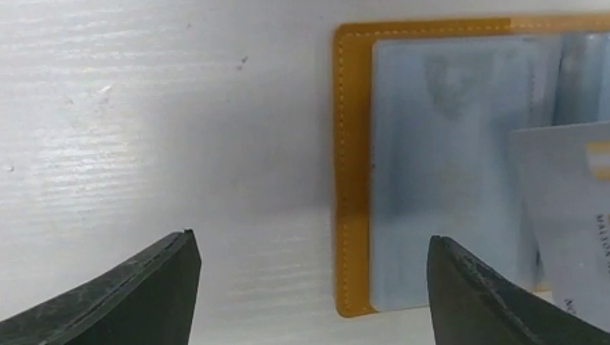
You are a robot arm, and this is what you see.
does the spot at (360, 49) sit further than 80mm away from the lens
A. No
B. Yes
B. Yes
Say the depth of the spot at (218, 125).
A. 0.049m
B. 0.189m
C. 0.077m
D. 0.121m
B. 0.189m
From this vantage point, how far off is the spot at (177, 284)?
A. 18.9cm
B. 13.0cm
B. 13.0cm
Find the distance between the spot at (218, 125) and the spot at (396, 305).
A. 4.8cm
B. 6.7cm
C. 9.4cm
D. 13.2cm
C. 9.4cm
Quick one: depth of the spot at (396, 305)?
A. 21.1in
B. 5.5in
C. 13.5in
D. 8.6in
D. 8.6in
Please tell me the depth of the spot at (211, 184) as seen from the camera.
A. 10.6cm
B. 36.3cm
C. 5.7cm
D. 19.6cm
D. 19.6cm
